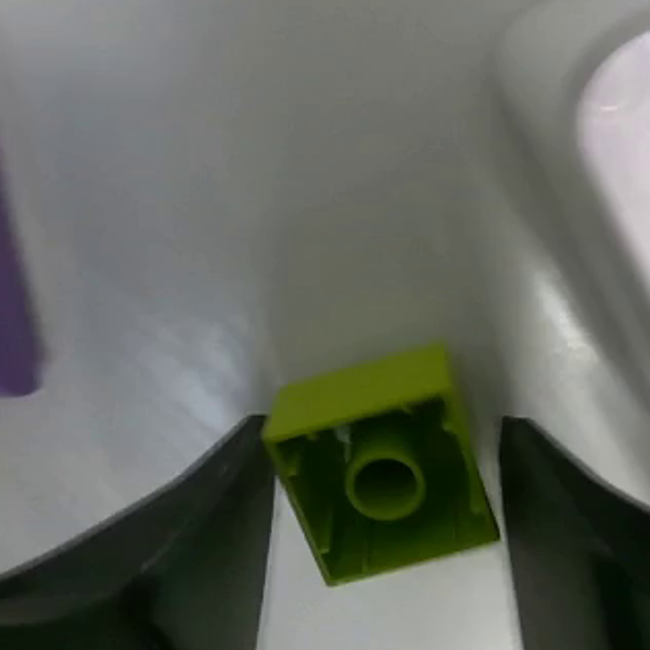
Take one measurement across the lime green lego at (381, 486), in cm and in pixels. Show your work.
Real size ≈ 3.5 cm
Edges: (348, 370), (403, 564)
Size in the image = √((403 − 348)² + (564 − 370)²) = 202 px
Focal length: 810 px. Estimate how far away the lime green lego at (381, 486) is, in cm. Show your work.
Depth = focal length × real size ÷ size in the image = 810 × 3.5 ÷ 202 = 14.0 cm
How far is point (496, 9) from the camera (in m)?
0.129
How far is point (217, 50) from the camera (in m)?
0.131
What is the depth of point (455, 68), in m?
0.132
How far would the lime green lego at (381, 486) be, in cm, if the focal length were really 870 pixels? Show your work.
Depth = focal length × real size ÷ size in the image = 870 × 3.5 ÷ 202 = 15.1 cm
